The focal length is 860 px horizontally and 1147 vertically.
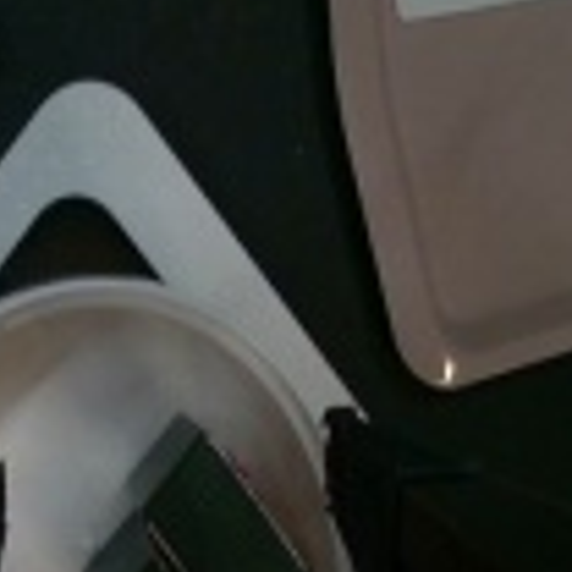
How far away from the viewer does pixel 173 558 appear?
199 millimetres

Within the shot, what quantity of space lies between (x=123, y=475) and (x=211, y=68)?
101 mm

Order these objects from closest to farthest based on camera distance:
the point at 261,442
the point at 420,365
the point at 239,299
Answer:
1. the point at 261,442
2. the point at 239,299
3. the point at 420,365

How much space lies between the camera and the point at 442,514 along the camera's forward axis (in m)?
0.110

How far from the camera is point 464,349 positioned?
28.8cm

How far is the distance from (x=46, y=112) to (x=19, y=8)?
4.2 cm

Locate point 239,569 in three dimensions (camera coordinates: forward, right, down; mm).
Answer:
(200, -11, 50)

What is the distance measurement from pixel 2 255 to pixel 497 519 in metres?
0.160

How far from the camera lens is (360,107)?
276mm

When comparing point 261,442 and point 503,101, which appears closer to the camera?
point 261,442

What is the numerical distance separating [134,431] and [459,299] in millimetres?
118

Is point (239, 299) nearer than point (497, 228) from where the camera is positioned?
Yes

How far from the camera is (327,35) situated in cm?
28.0

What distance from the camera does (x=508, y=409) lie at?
301mm

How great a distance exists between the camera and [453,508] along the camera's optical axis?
0.365 ft

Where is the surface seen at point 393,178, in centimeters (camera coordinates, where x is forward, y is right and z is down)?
(27.9, 3.2, -2.5)

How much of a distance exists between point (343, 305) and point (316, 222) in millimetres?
22

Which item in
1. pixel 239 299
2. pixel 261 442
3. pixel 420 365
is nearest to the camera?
pixel 261 442

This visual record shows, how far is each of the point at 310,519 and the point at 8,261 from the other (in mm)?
104

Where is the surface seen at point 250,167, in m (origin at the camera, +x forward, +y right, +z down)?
(0.275, -0.012, -0.028)

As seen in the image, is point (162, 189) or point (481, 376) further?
point (481, 376)

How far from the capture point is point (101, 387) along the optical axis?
0.742ft

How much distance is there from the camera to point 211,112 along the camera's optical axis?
27.1cm
